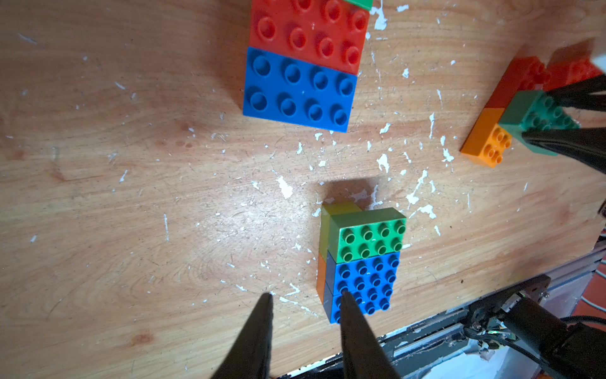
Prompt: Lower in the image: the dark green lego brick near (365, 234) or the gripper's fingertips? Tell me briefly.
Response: The gripper's fingertips are lower in the image.

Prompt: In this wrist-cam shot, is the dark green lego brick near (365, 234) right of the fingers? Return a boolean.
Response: True

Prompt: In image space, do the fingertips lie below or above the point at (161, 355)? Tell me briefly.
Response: In the camera image, the fingertips are above the point at (161, 355).

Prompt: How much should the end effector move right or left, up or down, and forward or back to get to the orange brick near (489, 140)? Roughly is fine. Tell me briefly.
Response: That's 183 mm right, 29 mm up and 145 mm forward.

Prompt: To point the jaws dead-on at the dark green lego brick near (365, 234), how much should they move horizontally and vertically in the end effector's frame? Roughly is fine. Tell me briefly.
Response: It's 46 mm right and 20 mm down.

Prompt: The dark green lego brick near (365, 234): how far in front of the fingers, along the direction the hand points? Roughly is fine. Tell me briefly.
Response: Around 69 mm to go.

